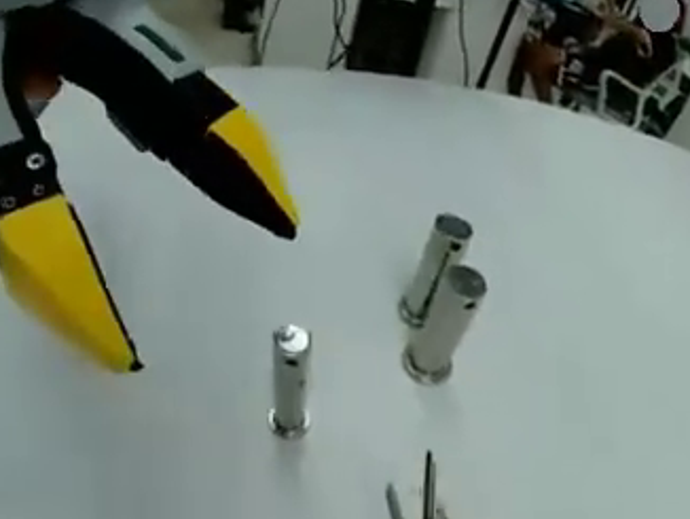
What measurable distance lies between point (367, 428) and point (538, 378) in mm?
106

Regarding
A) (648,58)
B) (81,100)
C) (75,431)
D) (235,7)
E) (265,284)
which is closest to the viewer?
(75,431)

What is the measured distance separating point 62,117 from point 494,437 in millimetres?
472

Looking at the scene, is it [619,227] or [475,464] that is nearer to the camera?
[475,464]

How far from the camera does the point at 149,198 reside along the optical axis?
29.5 centimetres

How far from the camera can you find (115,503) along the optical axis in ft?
0.50

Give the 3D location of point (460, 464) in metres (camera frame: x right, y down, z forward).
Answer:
(0.052, 0.094, 0.186)

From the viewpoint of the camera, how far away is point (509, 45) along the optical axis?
1816mm

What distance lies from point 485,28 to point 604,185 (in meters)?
1.60

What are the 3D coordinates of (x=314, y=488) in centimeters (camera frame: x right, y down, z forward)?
(-1.5, 9.6, 17.2)

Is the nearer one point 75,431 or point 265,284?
point 75,431

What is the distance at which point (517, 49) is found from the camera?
6.225 feet

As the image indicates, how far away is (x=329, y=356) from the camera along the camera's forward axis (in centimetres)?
22.2

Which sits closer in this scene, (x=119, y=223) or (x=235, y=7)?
(x=119, y=223)

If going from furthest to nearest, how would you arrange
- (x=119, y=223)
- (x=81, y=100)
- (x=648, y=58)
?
(x=648, y=58) → (x=81, y=100) → (x=119, y=223)

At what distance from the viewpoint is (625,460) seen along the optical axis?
7.63 inches

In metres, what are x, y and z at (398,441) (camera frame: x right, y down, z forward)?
(0.024, 0.083, 0.193)

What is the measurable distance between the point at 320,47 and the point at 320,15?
14.8 cm

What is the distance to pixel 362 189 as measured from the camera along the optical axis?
0.33 m

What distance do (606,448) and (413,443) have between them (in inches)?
4.45

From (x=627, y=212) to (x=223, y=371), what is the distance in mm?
413

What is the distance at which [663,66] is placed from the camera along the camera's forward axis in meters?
1.76

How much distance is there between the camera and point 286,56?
1.84 meters
